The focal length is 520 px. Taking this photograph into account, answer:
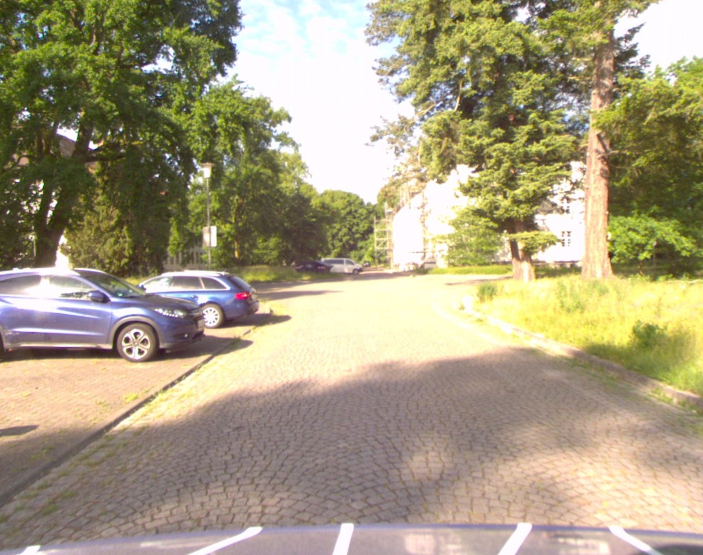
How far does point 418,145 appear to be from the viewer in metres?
24.9

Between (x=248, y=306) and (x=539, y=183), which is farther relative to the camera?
(x=539, y=183)

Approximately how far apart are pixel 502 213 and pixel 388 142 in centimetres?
866

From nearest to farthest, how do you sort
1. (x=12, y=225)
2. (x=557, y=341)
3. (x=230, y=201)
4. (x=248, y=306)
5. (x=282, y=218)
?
(x=557, y=341), (x=248, y=306), (x=12, y=225), (x=230, y=201), (x=282, y=218)

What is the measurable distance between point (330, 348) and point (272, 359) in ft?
4.02

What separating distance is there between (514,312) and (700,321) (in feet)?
17.3

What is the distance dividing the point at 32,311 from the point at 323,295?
17.0 m

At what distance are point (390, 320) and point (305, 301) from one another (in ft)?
25.0

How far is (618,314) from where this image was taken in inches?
422

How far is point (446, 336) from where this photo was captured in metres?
11.3

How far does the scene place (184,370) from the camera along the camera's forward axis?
28.9 ft

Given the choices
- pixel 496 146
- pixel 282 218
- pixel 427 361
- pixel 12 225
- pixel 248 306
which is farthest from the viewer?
pixel 282 218

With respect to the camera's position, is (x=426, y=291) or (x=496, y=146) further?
(x=426, y=291)

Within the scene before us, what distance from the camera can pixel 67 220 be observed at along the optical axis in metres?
29.1

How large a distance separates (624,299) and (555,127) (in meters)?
10.1

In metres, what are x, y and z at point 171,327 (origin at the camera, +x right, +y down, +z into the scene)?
(-3.02, 0.83, 8.83)

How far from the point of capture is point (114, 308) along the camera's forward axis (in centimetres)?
878

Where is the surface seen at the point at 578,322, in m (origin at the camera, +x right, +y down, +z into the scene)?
(4.48, 0.87, 10.39)

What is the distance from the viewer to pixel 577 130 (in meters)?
22.1

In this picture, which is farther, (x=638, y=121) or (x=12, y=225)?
(x=12, y=225)

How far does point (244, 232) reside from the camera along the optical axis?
203 feet

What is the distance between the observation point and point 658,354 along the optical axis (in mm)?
7148

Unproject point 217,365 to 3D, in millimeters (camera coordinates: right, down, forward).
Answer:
(-2358, 1547, 9321)
